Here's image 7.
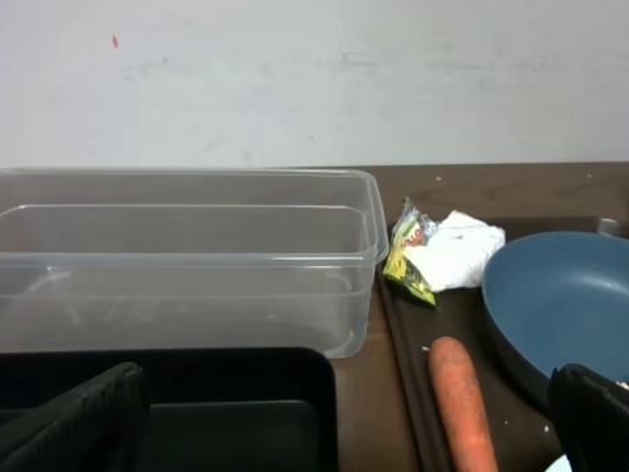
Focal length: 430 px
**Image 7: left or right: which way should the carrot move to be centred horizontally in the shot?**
Left.

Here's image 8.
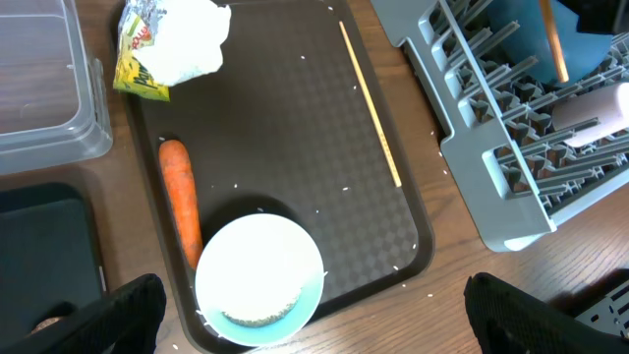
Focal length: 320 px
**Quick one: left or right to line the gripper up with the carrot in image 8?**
Left.

